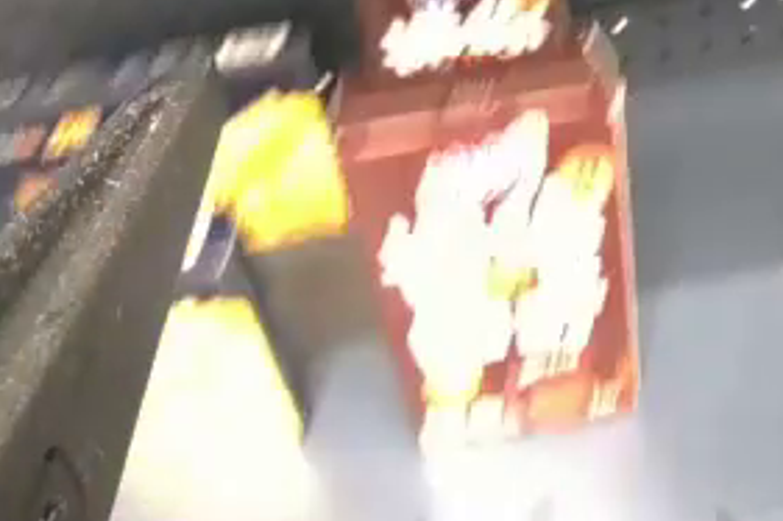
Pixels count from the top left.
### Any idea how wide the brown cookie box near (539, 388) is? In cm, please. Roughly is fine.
Around 8cm

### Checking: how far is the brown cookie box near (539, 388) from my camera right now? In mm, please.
Around 341mm

